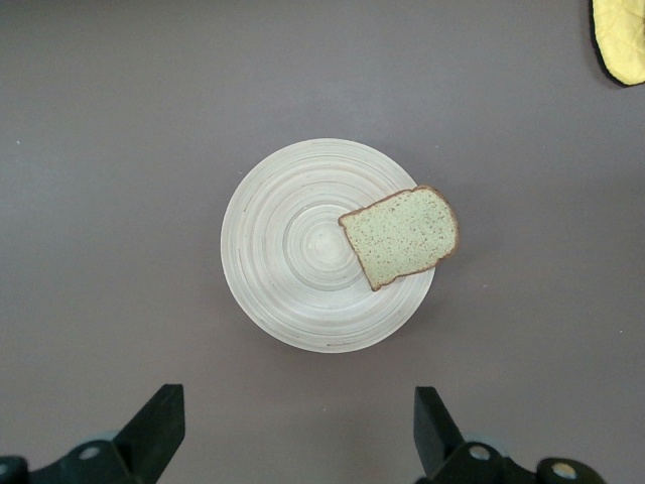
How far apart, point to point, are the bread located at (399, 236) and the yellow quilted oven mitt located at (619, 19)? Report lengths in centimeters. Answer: Straight line: 38.5 cm.
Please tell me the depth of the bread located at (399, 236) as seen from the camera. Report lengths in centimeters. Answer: About 52.0 cm from the camera.
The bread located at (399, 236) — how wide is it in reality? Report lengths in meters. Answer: I'd estimate 0.142 m.
